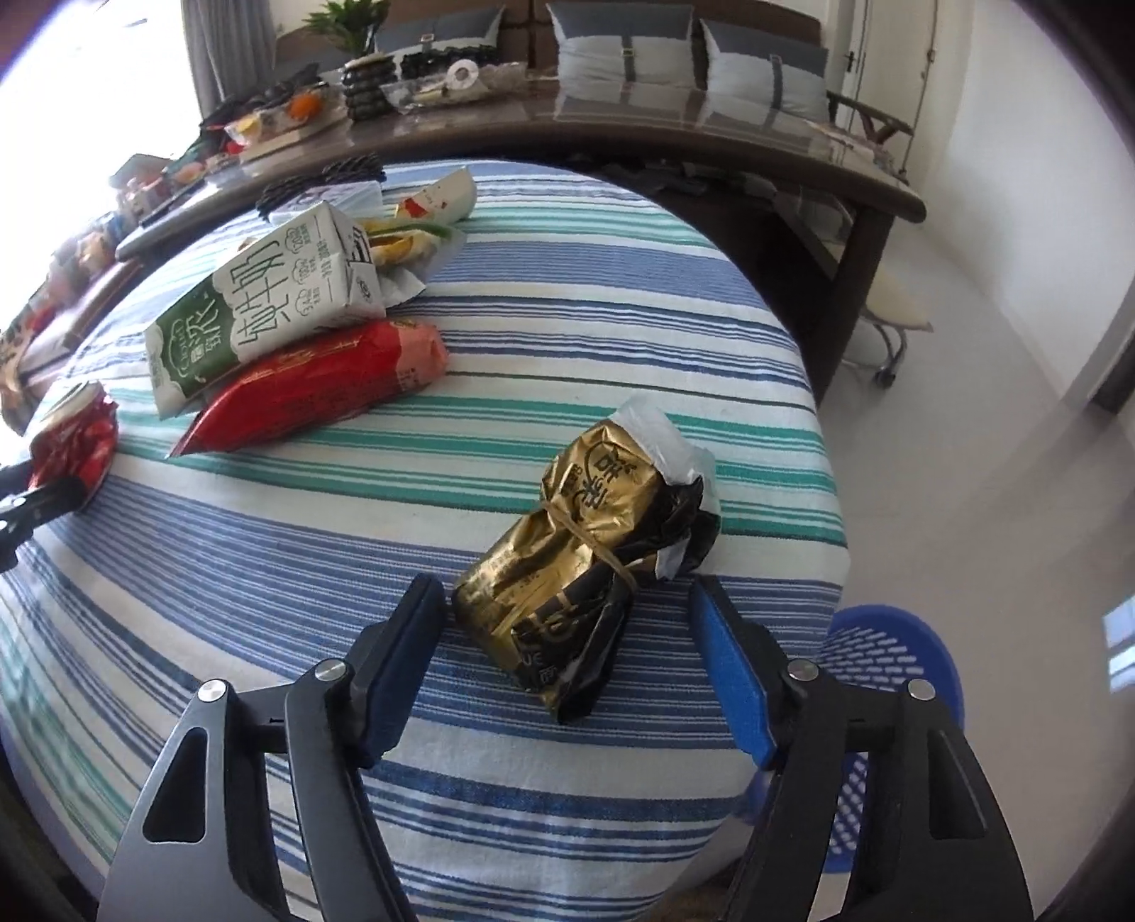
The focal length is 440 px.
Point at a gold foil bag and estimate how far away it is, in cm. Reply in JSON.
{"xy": [596, 561], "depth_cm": 9.8}
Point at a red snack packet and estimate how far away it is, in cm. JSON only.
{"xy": [320, 384], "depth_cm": 14.4}
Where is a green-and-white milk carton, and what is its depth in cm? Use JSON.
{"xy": [263, 298], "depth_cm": 12.8}
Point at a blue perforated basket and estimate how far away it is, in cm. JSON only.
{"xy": [887, 653], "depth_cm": 33.3}
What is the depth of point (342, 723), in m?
0.062
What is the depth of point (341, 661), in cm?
7.3
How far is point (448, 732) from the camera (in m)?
0.099
